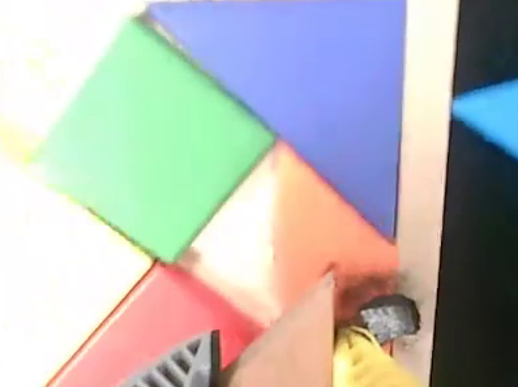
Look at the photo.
Using the usual image convention with the origin at the top-left corner, which has a greater row index: the green square or the red triangle seen at <125, 360>? Answer: The red triangle
Exchanging the dark blue triangle seen at <315, 91> with the green square, does the green square travel toward the image's left or right side? Answer: Right
Which edge of the photo, left or right, is the green square nearer to? Answer: Left
Suppose the square wooden tray seen at <429, 150> moved straight down the image without any sideways drift. Would it end up in the right half of the frame? Answer: Yes
Turn this picture through a full turn: is the red triangle seen at <125, 360> then on the right or left of it? Answer: Left
If you rotated the image a full 360 degrees, which side of the red triangle seen at <125, 360> would the orange triangle seen at <320, 235> be on, right or left? Answer: Right
